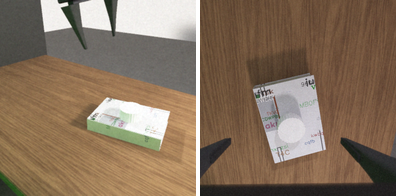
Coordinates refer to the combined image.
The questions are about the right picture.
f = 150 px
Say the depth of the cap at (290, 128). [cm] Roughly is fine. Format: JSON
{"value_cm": 30}

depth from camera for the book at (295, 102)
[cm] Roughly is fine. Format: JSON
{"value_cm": 32}

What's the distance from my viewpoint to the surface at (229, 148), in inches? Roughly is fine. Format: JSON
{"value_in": 14}

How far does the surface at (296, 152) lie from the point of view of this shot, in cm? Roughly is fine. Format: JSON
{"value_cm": 35}

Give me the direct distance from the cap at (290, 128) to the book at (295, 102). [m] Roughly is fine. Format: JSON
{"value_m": 0.05}

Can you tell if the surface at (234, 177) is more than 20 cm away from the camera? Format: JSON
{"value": true}

